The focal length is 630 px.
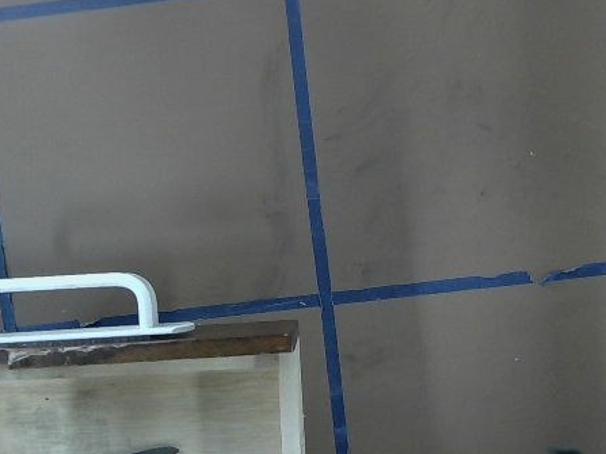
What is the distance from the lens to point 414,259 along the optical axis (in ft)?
1.548

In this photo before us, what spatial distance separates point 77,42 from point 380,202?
0.834 ft

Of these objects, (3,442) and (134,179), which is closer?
(3,442)

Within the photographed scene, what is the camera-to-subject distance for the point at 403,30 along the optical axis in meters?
0.459

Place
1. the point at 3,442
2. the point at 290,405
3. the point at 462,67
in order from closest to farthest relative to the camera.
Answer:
the point at 290,405 < the point at 3,442 < the point at 462,67

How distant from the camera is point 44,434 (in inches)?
14.69

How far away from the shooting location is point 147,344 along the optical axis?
0.304 m

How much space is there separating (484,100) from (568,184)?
0.088 meters

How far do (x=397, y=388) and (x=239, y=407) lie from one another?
0.160m

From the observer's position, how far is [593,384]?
475 millimetres

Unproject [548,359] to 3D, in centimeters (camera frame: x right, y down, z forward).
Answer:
(18.7, 10.1, 47.5)

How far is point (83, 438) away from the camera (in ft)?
1.218

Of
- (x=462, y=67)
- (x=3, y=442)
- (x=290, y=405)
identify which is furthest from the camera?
(x=462, y=67)

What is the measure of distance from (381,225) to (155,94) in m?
0.195

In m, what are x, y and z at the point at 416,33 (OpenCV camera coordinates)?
(0.083, -0.142, 0.459)

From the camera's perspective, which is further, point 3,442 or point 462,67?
point 462,67

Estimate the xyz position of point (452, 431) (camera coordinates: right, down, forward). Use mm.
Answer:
(115, 158, 482)

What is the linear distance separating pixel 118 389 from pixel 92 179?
0.575ft

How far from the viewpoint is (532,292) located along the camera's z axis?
47.1 centimetres

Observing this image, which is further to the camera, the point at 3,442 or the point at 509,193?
the point at 509,193

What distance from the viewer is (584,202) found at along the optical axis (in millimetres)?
465

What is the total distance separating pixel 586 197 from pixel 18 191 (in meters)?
0.427

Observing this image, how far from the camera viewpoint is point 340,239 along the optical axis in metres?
0.472
